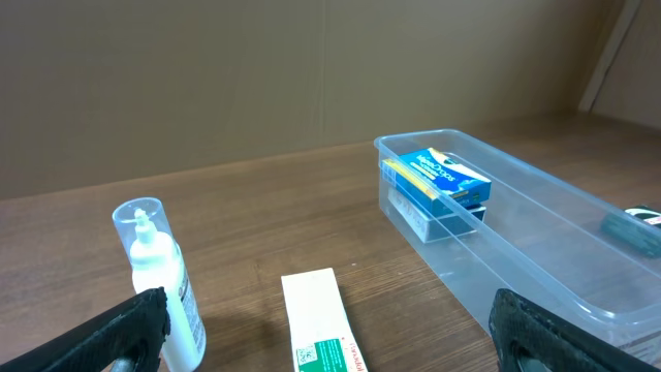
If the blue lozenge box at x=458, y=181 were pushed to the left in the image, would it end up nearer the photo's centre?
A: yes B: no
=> A
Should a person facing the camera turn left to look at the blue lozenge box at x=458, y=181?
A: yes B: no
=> A
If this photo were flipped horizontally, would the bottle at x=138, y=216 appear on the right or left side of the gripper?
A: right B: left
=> A
